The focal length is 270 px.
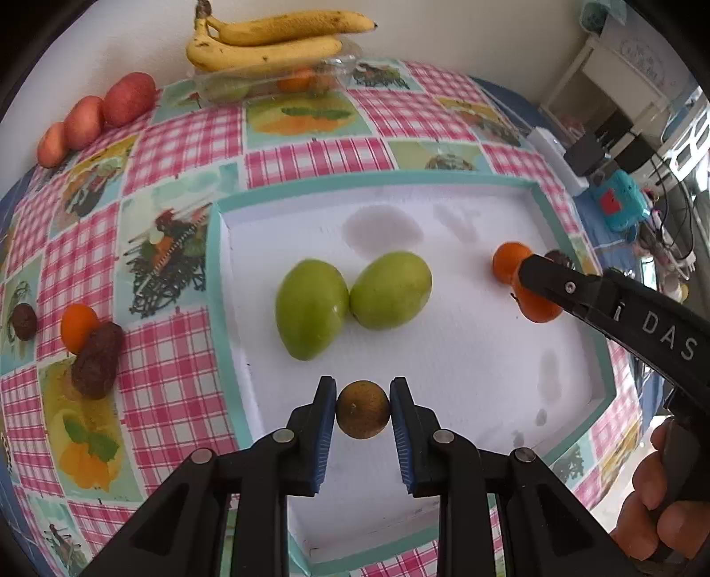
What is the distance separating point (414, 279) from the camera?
0.143 m

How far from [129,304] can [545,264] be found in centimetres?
26.4

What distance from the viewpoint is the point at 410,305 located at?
14.3 cm

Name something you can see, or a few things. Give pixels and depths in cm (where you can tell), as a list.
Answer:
- dark wrinkled fruit (96, 361)
- small brown round fruit (363, 415): 10.2 cm
- white tray (488, 381): 17.2 cm
- small dark fruit (24, 321)

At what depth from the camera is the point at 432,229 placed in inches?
7.85

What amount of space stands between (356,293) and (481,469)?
0.105m

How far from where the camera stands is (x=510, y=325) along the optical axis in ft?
0.619

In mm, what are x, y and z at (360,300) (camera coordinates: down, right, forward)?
(-6, 0, 142)

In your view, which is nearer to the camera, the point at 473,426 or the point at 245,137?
the point at 473,426

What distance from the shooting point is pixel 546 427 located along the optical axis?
0.172 metres

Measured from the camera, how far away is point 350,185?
0.175 m

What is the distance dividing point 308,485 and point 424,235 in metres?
0.182

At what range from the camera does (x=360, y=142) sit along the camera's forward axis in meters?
0.209

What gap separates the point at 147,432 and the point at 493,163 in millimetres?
391

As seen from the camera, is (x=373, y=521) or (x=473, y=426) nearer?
(x=373, y=521)

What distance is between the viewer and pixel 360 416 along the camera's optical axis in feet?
0.334

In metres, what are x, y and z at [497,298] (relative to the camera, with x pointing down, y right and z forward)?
(-0.011, 0.108, 0.193)

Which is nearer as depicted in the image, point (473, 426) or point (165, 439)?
point (165, 439)
